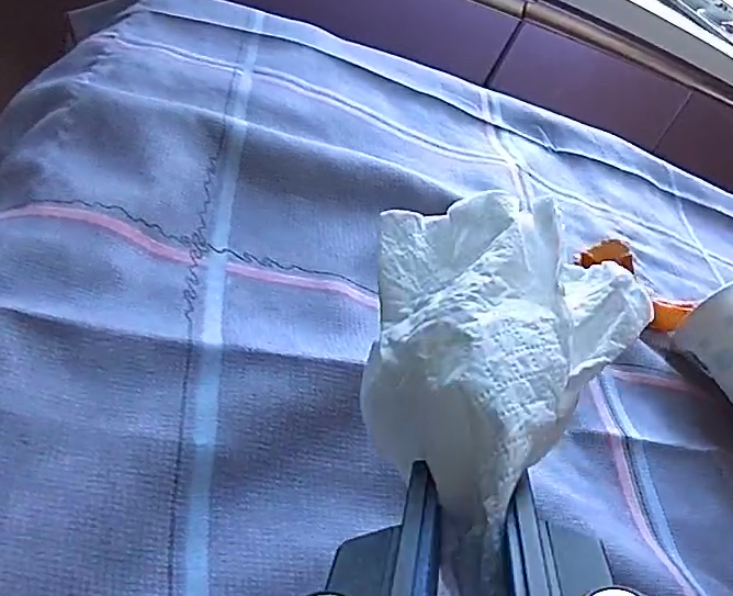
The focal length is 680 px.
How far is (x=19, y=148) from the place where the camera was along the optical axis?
0.790 feet

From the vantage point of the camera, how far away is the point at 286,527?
0.176m

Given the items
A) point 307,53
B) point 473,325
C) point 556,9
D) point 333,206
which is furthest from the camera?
point 556,9

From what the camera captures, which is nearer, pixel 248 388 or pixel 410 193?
pixel 248 388

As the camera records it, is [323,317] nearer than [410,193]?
Yes

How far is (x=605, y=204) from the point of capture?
0.420 metres

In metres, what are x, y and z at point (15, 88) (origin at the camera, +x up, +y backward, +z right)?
(0.200, -0.572, -0.347)

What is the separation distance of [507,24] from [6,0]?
524 millimetres

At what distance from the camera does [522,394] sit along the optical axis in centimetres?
11.3

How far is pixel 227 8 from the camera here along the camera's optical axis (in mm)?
394

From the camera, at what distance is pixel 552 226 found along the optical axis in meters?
0.143

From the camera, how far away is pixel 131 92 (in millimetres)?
280

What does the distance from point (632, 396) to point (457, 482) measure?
0.200 metres

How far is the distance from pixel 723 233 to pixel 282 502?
1.489 ft

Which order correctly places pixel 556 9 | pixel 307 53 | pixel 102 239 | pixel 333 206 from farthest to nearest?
pixel 556 9 > pixel 307 53 > pixel 333 206 > pixel 102 239

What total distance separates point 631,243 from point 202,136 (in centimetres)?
26.8

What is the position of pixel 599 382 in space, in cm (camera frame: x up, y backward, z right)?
(-3.7, -28.0, 10.1)

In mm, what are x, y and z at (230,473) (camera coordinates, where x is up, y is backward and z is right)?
(-47, -178, -38)

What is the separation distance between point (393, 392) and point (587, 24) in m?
0.745

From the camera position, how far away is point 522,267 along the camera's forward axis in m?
0.131

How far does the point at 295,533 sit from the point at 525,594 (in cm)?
10.6

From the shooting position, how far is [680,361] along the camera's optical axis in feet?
1.033

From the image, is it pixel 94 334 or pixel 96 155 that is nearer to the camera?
pixel 94 334
